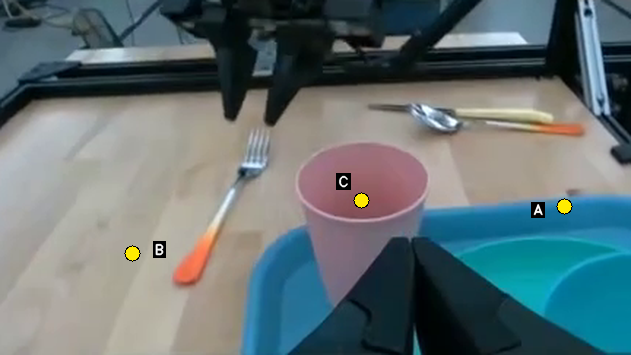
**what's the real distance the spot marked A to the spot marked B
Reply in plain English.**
Somewhere around 14.6 inches.

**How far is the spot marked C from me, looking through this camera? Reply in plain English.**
Close to 12.7 inches.

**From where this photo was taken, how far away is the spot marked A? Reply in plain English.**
That's 15.0 inches.

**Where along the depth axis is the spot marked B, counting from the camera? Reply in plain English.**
Somewhere near 16.7 inches.

